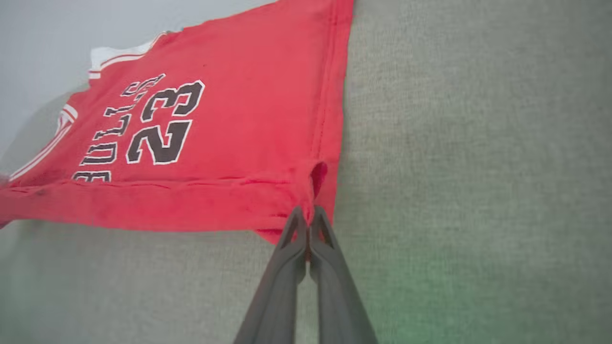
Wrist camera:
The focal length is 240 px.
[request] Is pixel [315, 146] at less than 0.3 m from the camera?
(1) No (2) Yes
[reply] (2) Yes
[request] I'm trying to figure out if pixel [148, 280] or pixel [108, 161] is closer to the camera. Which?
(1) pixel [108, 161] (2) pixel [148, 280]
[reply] (2) pixel [148, 280]
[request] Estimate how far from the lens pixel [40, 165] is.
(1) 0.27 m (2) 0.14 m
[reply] (1) 0.27 m
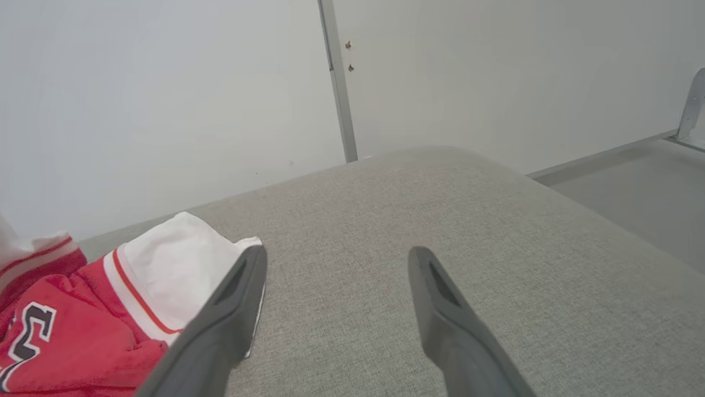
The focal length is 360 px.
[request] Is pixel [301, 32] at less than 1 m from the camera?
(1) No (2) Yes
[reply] (2) Yes
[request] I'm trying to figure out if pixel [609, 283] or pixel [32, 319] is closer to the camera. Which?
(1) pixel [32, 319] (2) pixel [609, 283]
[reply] (1) pixel [32, 319]
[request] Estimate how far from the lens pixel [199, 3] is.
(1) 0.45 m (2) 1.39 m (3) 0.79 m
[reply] (1) 0.45 m
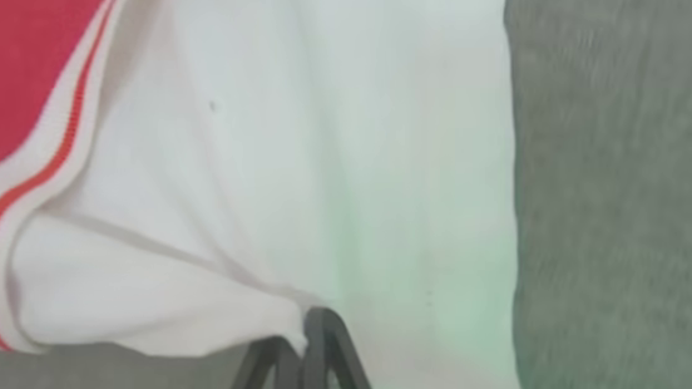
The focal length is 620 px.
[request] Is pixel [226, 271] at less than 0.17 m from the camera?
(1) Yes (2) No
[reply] (1) Yes
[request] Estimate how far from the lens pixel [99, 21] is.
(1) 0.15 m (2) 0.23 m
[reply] (1) 0.15 m
